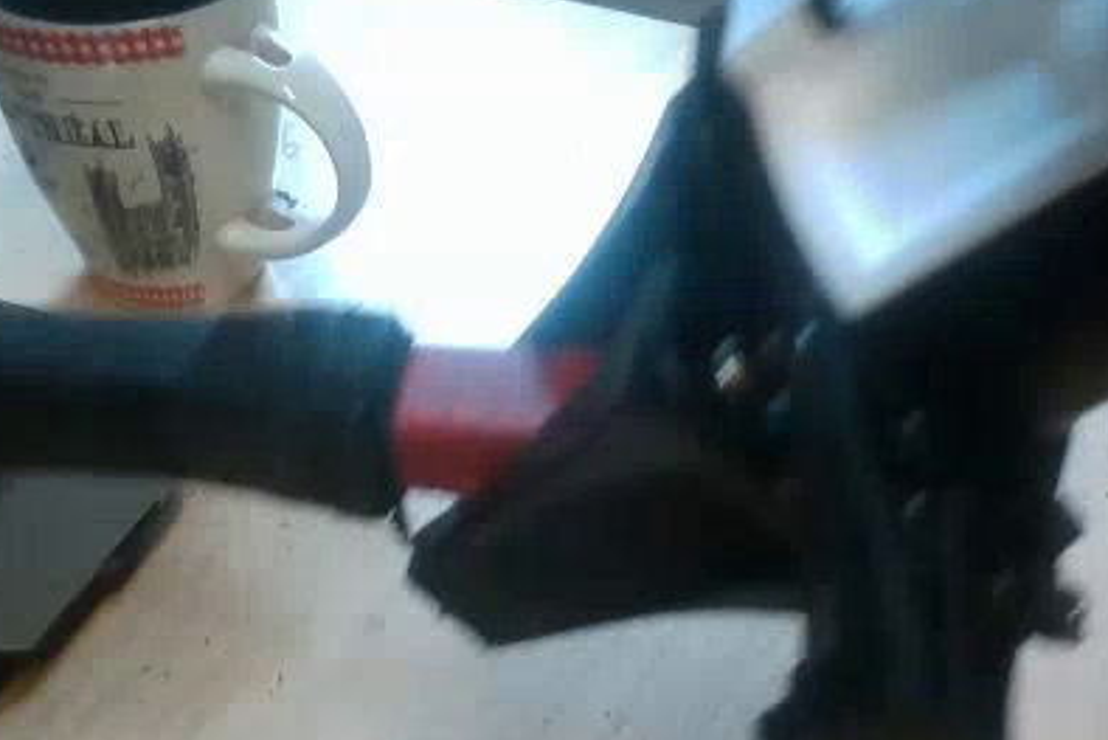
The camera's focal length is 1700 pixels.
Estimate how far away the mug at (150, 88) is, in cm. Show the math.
Actual size ≈ 7.9 cm
Endpoints: (21, 153), (275, 26)
Apparent size = sqrt((275 - 21)^2 + (153 - 26)^2) = 284 px
Depth = focal length * actual size / apparent size = 1700 * 7.9 / 284 = 47.3 cm
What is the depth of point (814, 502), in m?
0.184
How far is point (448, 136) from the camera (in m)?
0.591
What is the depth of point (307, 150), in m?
0.580
